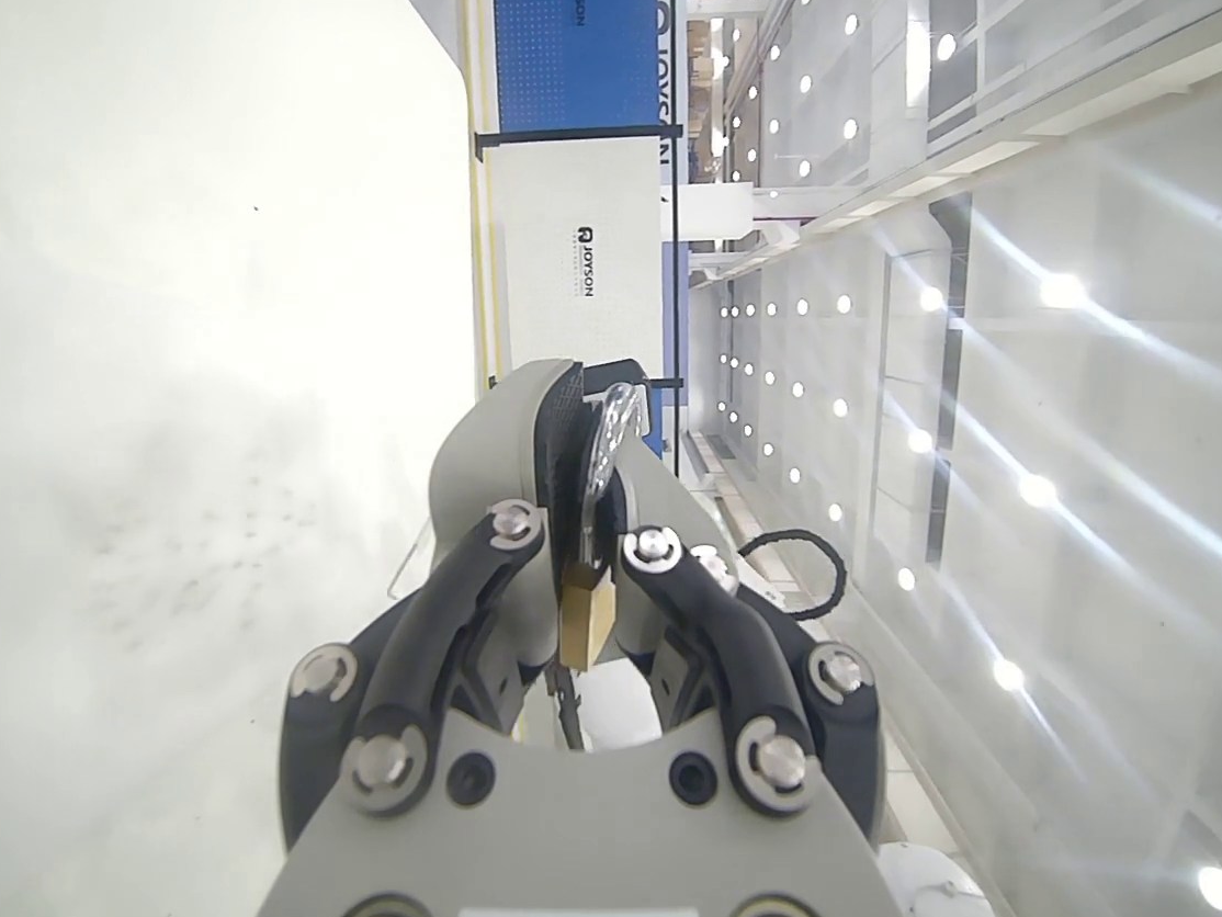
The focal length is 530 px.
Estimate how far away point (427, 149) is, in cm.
49.3
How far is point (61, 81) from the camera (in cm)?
16.2
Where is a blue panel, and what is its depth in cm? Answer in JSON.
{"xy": [573, 56], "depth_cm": 256.7}
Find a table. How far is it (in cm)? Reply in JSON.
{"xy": [132, 165], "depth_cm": 19.3}
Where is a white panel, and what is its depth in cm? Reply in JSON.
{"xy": [573, 197], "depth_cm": 273.3}
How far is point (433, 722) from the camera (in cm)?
6.4
